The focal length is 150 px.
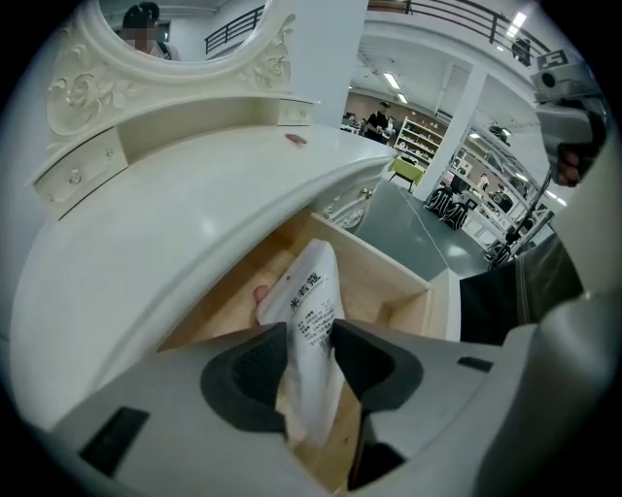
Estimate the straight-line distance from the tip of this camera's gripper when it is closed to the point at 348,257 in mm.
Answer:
103

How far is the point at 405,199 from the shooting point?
2058 millimetres

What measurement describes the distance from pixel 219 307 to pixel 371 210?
5.799 ft

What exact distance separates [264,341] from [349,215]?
378 mm

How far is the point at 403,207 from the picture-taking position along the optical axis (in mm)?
1840

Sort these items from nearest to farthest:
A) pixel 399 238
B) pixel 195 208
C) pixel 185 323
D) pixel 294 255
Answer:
pixel 195 208 < pixel 185 323 < pixel 294 255 < pixel 399 238

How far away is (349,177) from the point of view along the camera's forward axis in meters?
0.206

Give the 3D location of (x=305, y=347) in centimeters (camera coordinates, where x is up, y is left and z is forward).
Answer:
(-7.1, 0.3, 9.5)

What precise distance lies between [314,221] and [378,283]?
0.399 ft

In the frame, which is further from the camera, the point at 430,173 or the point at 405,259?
the point at 430,173

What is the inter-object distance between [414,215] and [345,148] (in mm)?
2077

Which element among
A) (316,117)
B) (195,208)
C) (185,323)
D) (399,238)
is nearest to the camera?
(195,208)

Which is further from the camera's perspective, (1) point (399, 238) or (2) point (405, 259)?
(1) point (399, 238)

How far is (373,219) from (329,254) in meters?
1.553

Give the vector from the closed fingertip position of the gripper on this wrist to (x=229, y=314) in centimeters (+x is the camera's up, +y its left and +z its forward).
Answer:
(-3.0, 11.1, 5.8)

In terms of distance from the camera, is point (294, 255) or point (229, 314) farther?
point (294, 255)

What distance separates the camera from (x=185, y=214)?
82mm

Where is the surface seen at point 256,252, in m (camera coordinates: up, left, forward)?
(-0.005, 0.088, 0.233)

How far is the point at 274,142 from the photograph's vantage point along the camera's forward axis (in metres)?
0.206

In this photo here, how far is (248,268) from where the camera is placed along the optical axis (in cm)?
21.4

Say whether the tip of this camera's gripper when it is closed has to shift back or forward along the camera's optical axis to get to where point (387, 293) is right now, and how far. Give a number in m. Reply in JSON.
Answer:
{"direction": "forward", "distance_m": 0.076}

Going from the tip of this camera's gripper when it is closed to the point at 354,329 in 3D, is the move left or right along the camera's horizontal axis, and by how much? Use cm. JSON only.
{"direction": "right", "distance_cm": 1.9}

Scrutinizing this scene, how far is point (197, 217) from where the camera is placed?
81 mm

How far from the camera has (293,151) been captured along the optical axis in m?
0.180

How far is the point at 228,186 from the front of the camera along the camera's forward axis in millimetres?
106

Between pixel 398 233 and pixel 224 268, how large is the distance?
166.6cm

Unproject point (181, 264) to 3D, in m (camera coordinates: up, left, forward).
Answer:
(-0.008, 0.066, 0.061)
